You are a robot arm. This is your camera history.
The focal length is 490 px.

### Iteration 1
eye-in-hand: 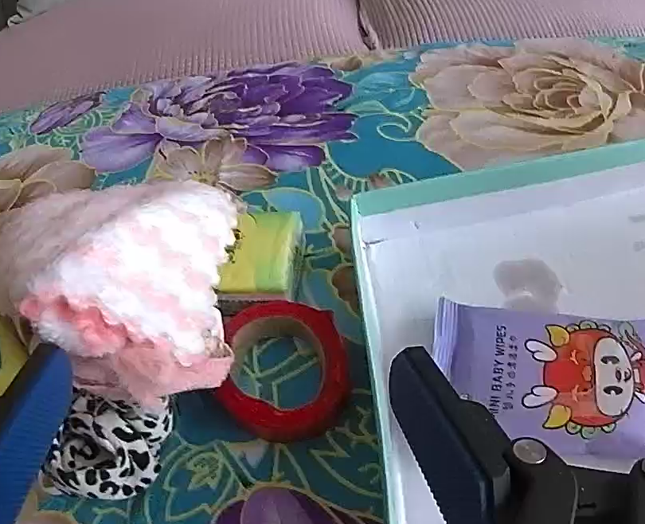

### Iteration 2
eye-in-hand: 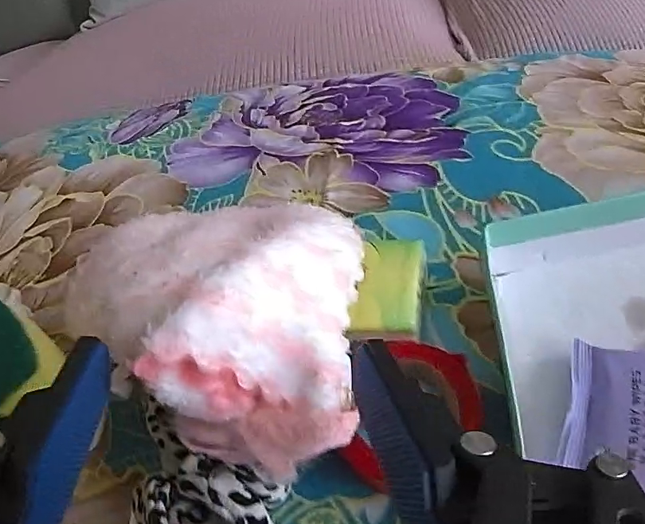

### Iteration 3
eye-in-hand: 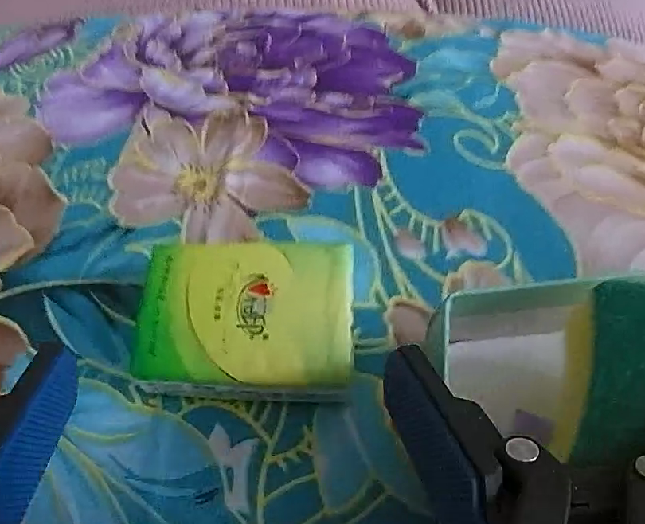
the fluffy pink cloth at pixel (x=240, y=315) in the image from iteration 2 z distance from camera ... 114 mm.
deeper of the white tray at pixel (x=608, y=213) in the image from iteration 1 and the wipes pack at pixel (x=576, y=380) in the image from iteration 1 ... The white tray.
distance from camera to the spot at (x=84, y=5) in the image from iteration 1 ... 623 mm.
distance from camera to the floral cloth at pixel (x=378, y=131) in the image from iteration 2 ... 302 mm.
